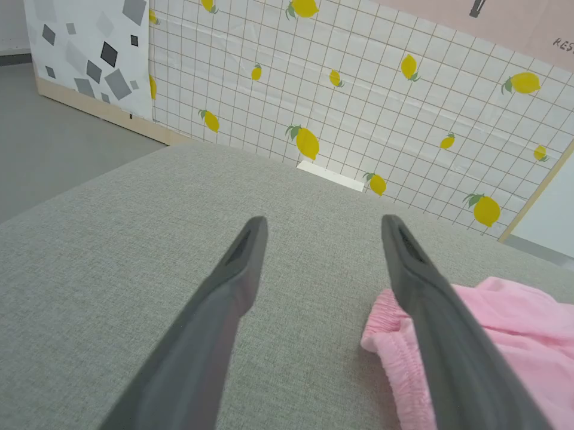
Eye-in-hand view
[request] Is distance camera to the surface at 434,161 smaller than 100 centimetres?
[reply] Yes
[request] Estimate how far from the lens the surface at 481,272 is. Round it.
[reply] 31 centimetres
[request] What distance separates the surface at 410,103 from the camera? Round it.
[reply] 75 centimetres
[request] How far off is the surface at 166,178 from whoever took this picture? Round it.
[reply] 35 centimetres
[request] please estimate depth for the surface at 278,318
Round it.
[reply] 22 centimetres
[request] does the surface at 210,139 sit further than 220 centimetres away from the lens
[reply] No
